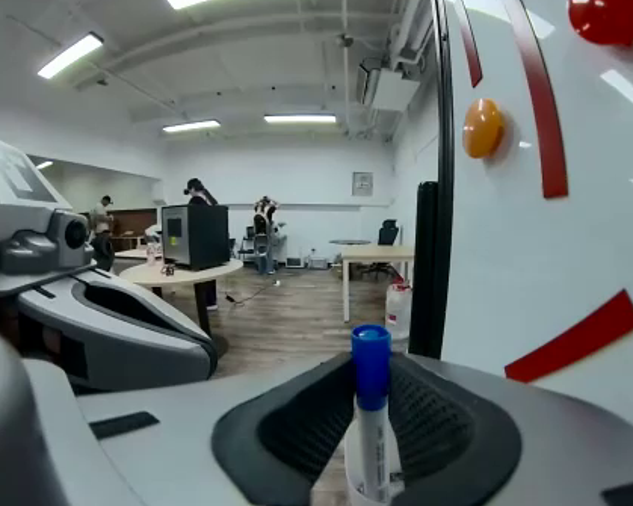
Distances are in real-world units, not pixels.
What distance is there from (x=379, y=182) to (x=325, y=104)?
184.9 cm

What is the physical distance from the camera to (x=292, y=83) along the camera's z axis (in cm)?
321.6

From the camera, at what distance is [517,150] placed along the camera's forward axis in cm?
6.3

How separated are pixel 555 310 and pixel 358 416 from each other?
109mm

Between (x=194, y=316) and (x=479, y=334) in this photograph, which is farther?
(x=194, y=316)

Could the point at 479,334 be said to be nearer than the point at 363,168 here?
Yes

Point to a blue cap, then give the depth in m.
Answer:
[370, 367], 0.104 m

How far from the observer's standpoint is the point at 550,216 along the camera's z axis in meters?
0.050

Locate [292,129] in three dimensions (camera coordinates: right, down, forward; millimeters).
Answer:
(-586, -2552, 4463)

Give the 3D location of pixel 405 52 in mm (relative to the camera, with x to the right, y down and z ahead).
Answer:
(767, -1991, 1661)

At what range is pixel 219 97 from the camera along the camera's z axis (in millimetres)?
3702

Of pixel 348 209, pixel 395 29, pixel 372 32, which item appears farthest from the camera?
pixel 348 209

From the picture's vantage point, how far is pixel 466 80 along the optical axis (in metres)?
0.095

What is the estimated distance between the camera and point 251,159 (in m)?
4.739

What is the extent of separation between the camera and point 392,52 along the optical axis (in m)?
1.839

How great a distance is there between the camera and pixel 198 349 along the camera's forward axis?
0.367ft

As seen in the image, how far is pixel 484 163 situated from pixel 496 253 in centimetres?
4.6

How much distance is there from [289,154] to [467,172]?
4960 mm
